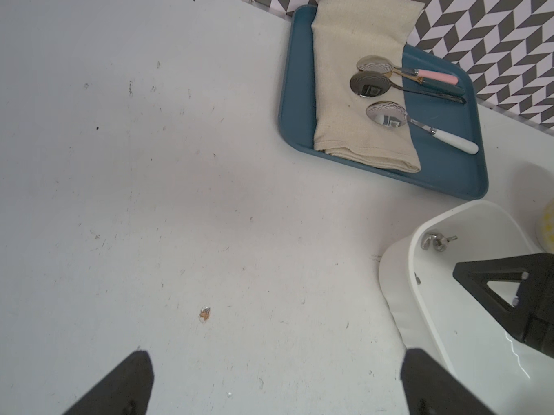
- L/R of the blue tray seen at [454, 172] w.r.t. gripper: right
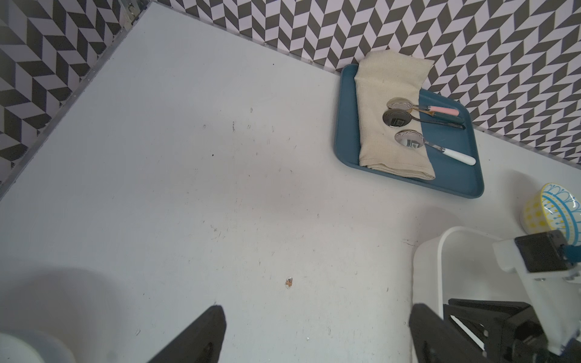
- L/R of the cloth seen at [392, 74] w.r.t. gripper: right
